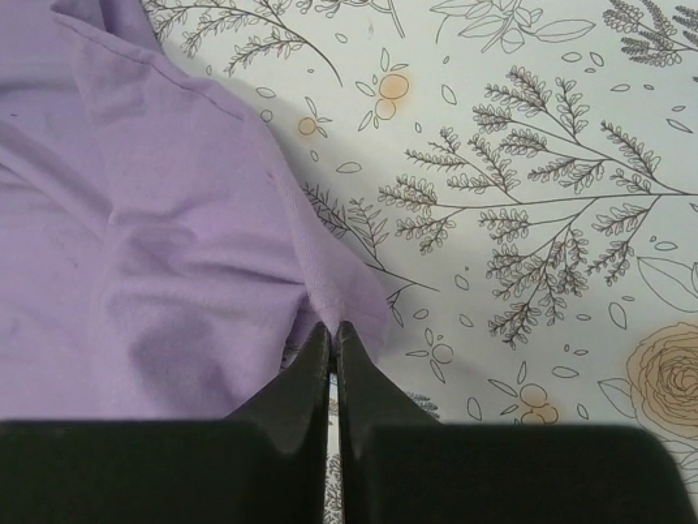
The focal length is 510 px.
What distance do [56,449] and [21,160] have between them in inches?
12.01

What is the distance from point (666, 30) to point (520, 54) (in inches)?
1.94

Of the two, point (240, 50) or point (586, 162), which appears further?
point (240, 50)

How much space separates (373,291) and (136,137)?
0.482ft

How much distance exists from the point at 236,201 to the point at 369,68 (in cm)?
8.2

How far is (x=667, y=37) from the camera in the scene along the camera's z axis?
0.599 ft

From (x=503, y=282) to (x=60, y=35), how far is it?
0.277 m

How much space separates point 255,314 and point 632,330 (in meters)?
0.146

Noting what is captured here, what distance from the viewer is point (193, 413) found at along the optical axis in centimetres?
22.2

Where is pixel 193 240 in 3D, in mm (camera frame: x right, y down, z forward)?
(-73, -10, 238)

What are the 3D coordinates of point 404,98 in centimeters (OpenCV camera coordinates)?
(2.3, -6.9, 21.6)

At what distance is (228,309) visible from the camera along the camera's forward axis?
22.5 centimetres

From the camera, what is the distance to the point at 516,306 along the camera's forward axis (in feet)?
0.639

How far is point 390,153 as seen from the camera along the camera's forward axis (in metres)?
0.216

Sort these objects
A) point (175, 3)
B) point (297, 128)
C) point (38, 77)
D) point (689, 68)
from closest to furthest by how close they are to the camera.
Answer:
1. point (689, 68)
2. point (297, 128)
3. point (175, 3)
4. point (38, 77)

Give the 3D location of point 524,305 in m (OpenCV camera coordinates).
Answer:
(0.066, 0.016, 0.194)

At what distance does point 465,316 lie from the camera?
0.201m

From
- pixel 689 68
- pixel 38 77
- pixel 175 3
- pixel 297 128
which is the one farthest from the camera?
pixel 38 77

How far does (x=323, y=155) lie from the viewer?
227mm

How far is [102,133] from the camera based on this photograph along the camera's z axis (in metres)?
0.259

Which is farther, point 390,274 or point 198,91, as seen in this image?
point 198,91

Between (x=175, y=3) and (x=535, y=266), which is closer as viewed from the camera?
(x=535, y=266)

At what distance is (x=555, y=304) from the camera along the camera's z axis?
190mm
